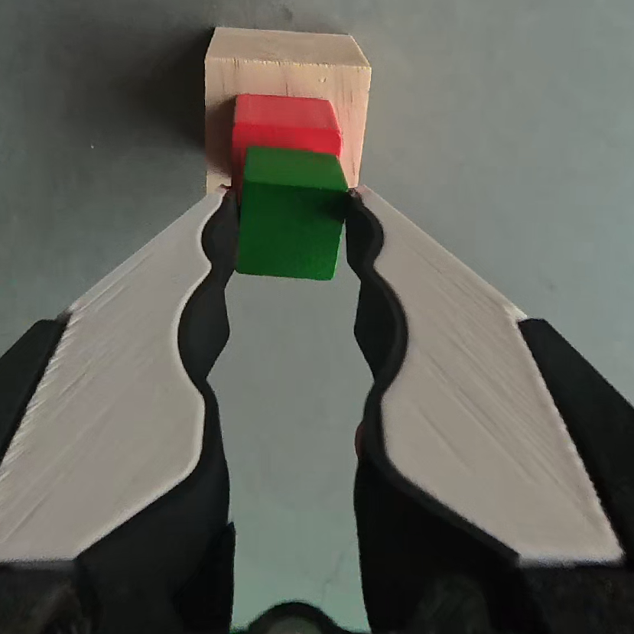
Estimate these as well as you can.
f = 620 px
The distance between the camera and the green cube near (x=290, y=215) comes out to 14 cm.
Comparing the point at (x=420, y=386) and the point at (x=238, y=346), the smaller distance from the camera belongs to the point at (x=420, y=386).
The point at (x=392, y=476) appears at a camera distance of 7 cm.
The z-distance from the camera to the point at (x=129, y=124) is 23 cm.
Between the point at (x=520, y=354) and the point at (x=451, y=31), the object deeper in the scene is the point at (x=451, y=31).
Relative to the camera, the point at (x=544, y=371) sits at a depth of 9 cm.
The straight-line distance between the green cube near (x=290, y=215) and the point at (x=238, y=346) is 17 cm.
